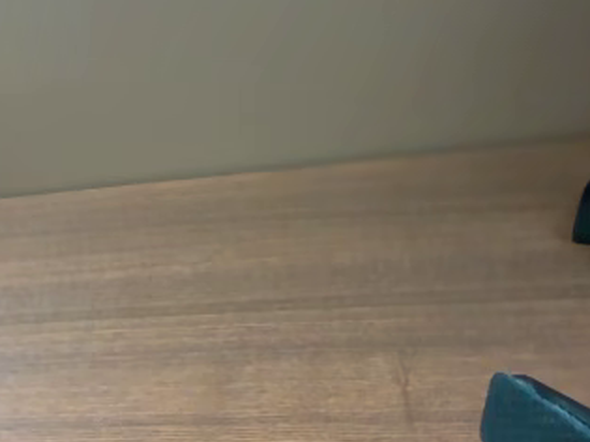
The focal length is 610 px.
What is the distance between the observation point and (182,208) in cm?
57.1

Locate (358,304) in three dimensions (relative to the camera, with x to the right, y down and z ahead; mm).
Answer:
(41, 56, 427)

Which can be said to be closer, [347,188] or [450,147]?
[347,188]

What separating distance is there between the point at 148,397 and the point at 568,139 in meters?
0.480

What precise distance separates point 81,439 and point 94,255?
0.204 meters

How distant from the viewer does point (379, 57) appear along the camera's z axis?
58.0cm

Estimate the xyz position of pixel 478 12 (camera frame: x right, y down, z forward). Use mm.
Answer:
(164, -189, 565)

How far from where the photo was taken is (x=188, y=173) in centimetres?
63.0

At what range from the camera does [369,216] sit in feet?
1.745

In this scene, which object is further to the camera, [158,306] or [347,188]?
[347,188]

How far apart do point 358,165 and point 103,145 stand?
26.1 cm

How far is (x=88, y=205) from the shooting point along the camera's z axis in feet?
1.953

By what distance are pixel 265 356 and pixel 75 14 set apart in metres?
0.364

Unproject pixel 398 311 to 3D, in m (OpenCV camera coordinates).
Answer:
(0.066, 0.059, 0.419)

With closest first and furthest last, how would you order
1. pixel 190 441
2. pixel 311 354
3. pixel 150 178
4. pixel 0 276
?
pixel 190 441
pixel 311 354
pixel 0 276
pixel 150 178

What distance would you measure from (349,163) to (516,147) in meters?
0.161

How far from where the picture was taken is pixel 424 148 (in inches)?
24.94

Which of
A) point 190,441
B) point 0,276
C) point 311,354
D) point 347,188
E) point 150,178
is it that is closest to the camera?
point 190,441

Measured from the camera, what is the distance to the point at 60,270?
493 millimetres

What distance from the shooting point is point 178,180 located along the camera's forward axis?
0.626 metres

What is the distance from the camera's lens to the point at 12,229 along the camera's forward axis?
22.25 inches

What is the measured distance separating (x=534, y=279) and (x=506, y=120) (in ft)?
0.773
